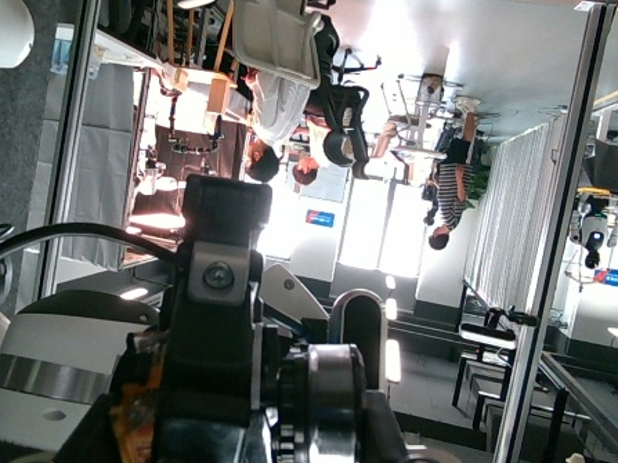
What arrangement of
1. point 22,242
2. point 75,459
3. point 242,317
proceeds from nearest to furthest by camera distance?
point 75,459 → point 242,317 → point 22,242

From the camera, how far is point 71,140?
127.6 centimetres

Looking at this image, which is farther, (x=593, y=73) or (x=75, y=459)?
(x=593, y=73)

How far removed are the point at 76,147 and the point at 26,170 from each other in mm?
132

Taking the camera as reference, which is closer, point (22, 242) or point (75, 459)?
point (75, 459)

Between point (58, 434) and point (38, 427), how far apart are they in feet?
0.038

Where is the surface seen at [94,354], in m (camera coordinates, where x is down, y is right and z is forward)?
(0.068, -0.119, 0.292)

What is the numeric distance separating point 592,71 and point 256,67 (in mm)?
1162

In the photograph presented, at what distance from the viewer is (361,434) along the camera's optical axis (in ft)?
0.472

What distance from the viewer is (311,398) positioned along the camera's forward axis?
142 mm

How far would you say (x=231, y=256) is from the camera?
145 mm

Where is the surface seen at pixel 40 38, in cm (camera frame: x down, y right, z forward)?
(-46.3, -64.2, 122.3)

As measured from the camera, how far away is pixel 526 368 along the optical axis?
1.172 metres

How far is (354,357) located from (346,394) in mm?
13

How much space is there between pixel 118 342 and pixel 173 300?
177mm

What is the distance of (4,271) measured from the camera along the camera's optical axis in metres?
0.554

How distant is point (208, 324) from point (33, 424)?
0.610ft

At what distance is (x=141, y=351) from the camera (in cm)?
14.6

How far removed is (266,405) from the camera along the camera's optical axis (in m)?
0.141

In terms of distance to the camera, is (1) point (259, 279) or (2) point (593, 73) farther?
(2) point (593, 73)

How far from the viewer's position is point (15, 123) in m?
1.196

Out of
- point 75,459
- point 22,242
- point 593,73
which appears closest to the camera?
point 75,459

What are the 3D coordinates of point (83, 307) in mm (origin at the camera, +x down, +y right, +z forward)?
(45, -135, 313)
